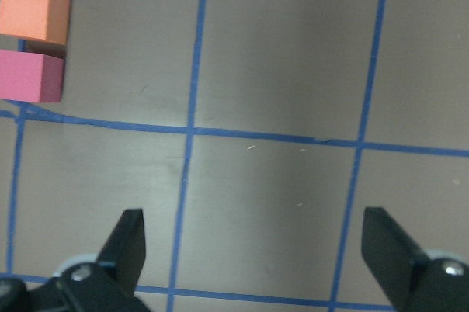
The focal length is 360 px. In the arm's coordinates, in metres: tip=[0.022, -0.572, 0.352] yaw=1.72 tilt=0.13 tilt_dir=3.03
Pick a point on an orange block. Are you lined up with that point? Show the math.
Orange block: pixel (33, 12)
Where the gripper would land: (232, 134)
Gap right in the image ≈ -0.239 m
Gap up in the image ≈ 0.157 m
Image right, in the arm's axes = (cos(yaw), sin(yaw)) = (cos(1.72), sin(1.72)) = (-0.149, 0.989)
Image up, in the arm's axes = (-sin(yaw), cos(yaw)) = (-0.989, -0.149)
Move = gap right × image right + gap up × image up = -0.239 × (-0.149, 0.989) + 0.157 × (-0.989, -0.149) = (-0.120, -0.260) m
New position = tip + move = (0.022, -0.572) + (-0.120, -0.260) = (-0.098, -0.832) m
Length of the move = √((-0.120)² + (-0.260)²) = 0.286 m
Lined up (within 0.02 m)? 0.286 ≥ 0.02, so no
